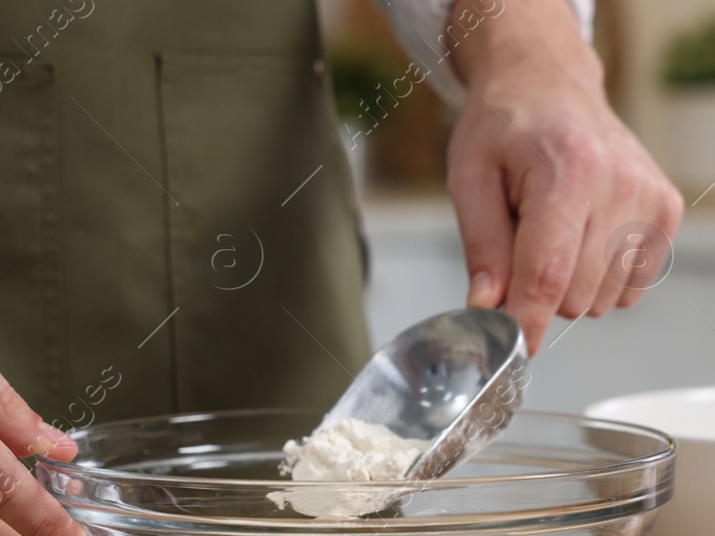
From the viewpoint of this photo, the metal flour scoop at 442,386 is 103.5 cm away.
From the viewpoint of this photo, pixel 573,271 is 107.7 cm away.
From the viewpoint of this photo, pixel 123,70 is 115.9 cm away.
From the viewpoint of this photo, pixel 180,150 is 118.3 cm away.
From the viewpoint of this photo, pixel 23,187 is 114.4 cm away.
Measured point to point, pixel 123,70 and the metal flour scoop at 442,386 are 25.0 cm apart.
